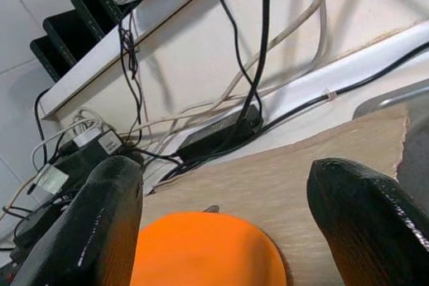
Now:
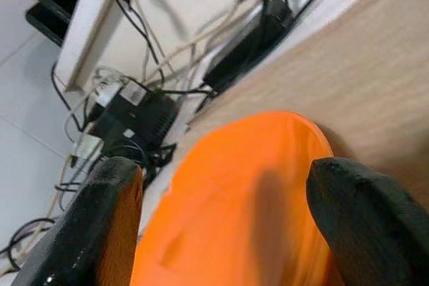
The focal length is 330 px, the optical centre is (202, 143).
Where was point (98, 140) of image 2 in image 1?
[63, 176]
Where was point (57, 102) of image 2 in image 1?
[33, 127]
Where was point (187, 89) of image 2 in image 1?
[159, 153]
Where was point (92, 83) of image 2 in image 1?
[72, 120]
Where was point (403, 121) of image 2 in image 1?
[315, 243]
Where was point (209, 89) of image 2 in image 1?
[180, 161]
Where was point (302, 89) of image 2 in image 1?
[256, 192]
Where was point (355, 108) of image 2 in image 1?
[288, 222]
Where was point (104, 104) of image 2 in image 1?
[80, 145]
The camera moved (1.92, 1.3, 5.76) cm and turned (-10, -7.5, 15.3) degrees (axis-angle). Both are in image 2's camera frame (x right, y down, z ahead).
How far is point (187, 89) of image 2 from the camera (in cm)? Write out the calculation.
Same point in image 1: (159, 153)
Lens distortion: small
Corrected for the turn = (159, 153) rotated by (10, 7.5, -15.3) degrees = (198, 101)
Disparity in y = 101 - 89 = 12 px
Pixels from centre = 101 - 143 = -42 px
Depth = (focal length * move down - pixels from centre * move ahead) / disparity = (330 * 1.3 - (-42) * 5.76) / 12 = (429 - (-241.92)) / 12 = 670.92 / 12 = 55.9 cm
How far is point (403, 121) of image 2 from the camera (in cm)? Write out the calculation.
Same point in image 1: (315, 243)
Lens distortion: small
Corrected for the turn = (315, 243) rotated by (10, 7.5, -15.3) degrees = (377, 148)
Disparity in y = 148 - 121 = 27 px
Pixels from centre = 148 - 143 = 5 px
Depth = (focal length * move down - pixels from centre * move ahead) / disparity = (330 * 1.3 - 5 * 5.76) / 27 = (429 - 28.8) / 27 = 400.2 / 27 = 14.8 cm
